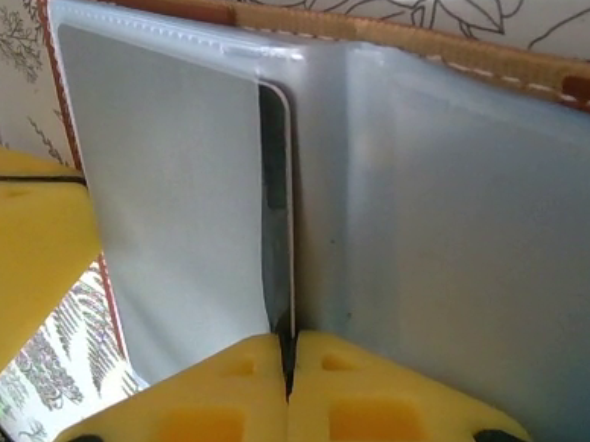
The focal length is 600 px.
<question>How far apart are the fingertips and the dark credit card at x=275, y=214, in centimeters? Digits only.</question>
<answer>2.8</answer>
